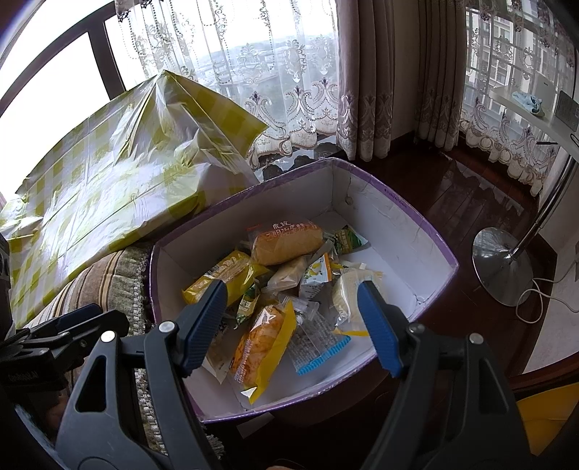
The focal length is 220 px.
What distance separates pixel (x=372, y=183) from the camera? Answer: ~11.3 inches
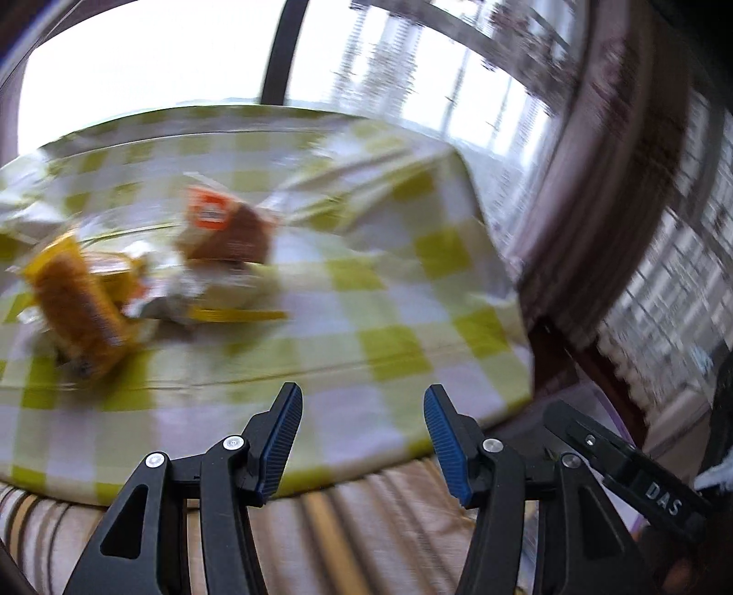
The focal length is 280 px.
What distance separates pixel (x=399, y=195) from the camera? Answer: ~13.3 inches
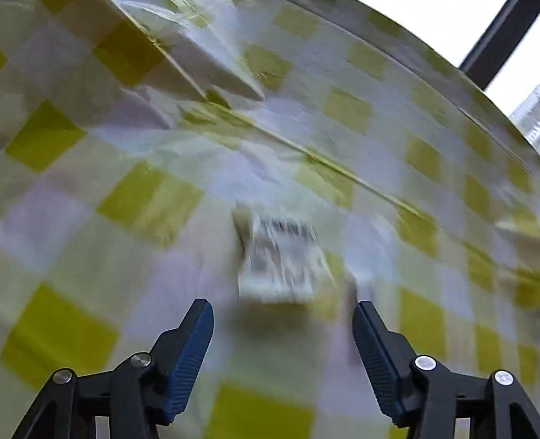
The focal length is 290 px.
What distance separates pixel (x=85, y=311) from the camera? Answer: ~4.7 inches
